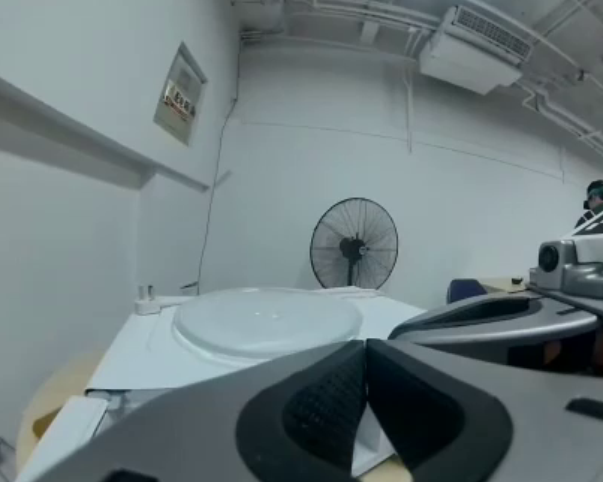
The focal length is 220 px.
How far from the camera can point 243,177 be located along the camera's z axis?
1964 mm

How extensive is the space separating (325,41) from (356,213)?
5.820 feet

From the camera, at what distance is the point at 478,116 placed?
1785mm

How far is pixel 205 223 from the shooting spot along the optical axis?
1988mm

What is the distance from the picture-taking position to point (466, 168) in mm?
1833

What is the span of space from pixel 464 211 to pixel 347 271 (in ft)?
4.455

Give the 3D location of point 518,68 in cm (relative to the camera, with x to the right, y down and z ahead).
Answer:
(194.6, -167.1, 114.0)

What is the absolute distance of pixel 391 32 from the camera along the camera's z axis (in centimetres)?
161.6

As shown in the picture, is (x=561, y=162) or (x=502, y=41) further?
(x=561, y=162)

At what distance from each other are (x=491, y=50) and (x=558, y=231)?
2.456 m

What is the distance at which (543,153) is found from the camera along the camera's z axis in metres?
1.721

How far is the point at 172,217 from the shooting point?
1.525 metres

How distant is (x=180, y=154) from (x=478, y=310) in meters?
1.720

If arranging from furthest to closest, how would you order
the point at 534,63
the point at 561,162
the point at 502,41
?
the point at 561,162 > the point at 534,63 > the point at 502,41

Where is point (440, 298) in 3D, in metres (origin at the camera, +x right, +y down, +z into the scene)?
(1.315, 0.589, 1.885)

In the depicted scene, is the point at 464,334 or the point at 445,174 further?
the point at 445,174

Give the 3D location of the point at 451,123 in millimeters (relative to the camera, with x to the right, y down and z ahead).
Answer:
(1506, -1243, 1823)

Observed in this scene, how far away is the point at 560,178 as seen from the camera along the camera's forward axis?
170.9 cm

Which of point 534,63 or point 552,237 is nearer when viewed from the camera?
point 534,63

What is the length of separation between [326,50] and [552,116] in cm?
268.3

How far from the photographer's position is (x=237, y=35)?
169.4cm

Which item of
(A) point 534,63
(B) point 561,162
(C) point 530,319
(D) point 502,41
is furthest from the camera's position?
(B) point 561,162

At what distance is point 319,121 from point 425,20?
1.371 m
